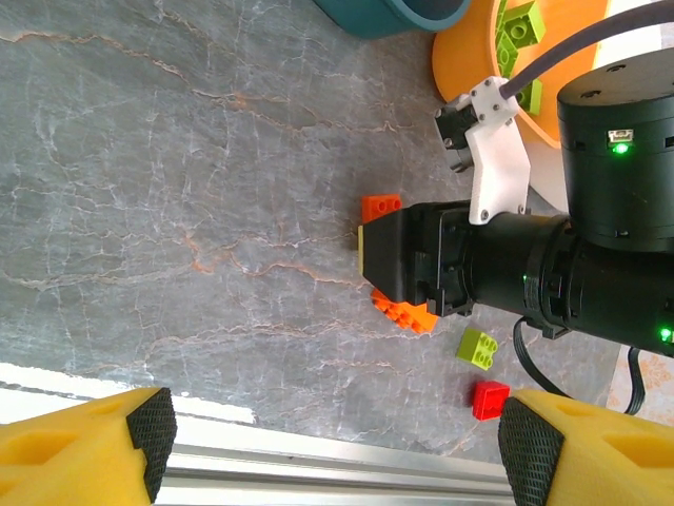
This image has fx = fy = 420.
Which side, right or left, should the arm veer to deliberately nudge the red lego near (490,395)?
right

Pulling the red lego near (490,395) toward the side edge of the photo it's closest to: right or left?
right

